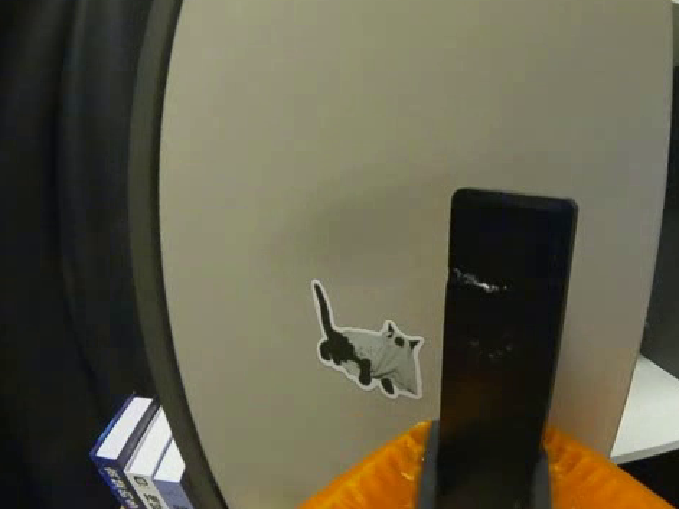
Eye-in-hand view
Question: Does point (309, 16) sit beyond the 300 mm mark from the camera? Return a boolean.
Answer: False

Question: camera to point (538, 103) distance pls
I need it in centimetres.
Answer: 11.2

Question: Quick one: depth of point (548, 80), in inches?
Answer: 4.3

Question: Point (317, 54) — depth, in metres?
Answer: 0.148

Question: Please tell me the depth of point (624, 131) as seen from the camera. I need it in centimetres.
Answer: 10.1

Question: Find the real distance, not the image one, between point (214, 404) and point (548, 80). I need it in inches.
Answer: 9.6

